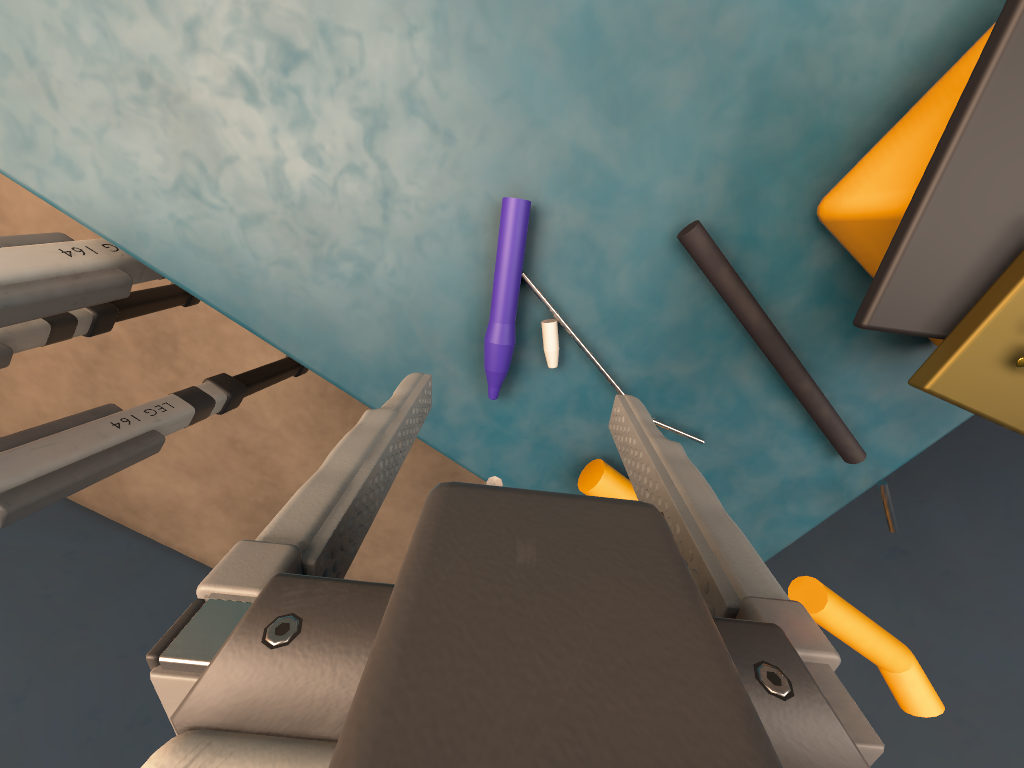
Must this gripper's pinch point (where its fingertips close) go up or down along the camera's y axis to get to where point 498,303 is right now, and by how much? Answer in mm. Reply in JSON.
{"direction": "up", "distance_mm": 84}

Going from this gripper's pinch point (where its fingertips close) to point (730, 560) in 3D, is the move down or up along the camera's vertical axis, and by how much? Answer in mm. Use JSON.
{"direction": "down", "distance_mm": 31}

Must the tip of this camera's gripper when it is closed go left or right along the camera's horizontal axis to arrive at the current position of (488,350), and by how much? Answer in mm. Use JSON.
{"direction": "left", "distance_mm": 28}

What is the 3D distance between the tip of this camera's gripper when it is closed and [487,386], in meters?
0.25

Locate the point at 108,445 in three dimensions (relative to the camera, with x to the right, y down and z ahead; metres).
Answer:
(-0.504, 0.077, 0.468)

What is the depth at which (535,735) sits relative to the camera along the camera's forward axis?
0.084 ft

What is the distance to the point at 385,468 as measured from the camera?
4.40 inches

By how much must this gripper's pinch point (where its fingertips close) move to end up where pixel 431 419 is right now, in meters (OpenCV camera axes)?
(-0.098, 0.034, 0.267)

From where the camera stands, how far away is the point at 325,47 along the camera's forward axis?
12.08 inches

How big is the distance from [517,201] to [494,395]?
7.34 inches

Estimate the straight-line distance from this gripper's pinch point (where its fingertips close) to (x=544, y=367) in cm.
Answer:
24.3

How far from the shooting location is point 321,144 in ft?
1.09

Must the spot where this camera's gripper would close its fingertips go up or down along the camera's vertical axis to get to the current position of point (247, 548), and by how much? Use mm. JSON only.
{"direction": "down", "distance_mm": 23}

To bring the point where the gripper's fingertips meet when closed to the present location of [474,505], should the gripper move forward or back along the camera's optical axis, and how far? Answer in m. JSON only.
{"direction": "back", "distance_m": 0.123}

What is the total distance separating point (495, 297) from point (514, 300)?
0.02m

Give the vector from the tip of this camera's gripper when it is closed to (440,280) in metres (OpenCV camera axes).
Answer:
(-0.076, -0.111, 0.207)

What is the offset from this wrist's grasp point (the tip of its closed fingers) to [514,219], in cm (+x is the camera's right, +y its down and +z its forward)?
(-0.2, -15.2, 16.0)

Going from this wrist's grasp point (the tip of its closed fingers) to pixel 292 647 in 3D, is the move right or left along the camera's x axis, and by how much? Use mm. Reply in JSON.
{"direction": "left", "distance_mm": 33}

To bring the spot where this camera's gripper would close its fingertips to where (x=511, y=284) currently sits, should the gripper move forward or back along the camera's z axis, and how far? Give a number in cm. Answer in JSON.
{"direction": "forward", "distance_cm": 18.1}
